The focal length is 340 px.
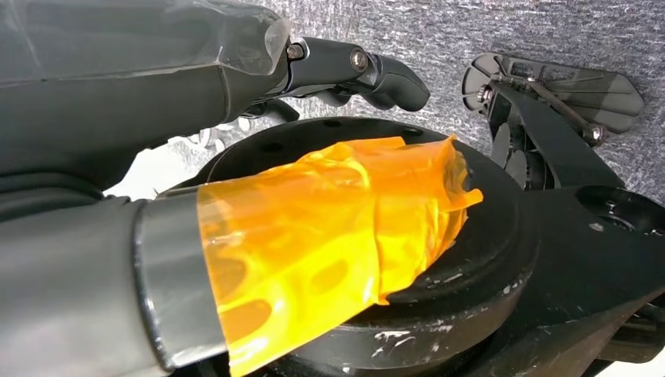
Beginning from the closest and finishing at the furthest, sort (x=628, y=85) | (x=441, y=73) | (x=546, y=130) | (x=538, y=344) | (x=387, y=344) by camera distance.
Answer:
(x=387, y=344) < (x=538, y=344) < (x=546, y=130) < (x=628, y=85) < (x=441, y=73)

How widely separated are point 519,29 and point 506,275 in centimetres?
102.7

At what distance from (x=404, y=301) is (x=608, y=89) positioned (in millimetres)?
960

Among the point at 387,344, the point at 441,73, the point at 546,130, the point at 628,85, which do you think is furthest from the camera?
the point at 441,73

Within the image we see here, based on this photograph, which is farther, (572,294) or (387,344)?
(572,294)

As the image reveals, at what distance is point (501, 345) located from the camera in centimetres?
12.2

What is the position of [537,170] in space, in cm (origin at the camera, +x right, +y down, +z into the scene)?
(21.0, -1.6, 34.4)

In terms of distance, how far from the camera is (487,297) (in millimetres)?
89

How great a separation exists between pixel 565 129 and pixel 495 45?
64.5 cm

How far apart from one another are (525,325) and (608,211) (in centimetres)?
19.7

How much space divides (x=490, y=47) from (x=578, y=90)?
272 millimetres

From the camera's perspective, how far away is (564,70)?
0.802 metres

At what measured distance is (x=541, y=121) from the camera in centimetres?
45.0

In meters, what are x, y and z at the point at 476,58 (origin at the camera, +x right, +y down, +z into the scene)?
(0.409, -0.363, 0.959)

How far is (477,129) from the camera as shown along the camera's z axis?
107.7cm

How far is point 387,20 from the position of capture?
44.61 inches

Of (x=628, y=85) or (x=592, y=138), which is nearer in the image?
(x=592, y=138)

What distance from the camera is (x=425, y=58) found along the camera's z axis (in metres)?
1.104

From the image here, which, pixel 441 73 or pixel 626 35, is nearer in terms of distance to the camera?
pixel 626 35

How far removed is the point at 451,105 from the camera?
1.107 m

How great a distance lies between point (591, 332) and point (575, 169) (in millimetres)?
227

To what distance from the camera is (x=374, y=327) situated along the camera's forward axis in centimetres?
7.9

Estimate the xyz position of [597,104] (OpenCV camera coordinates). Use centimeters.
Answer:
(62.3, -19.1, 79.0)
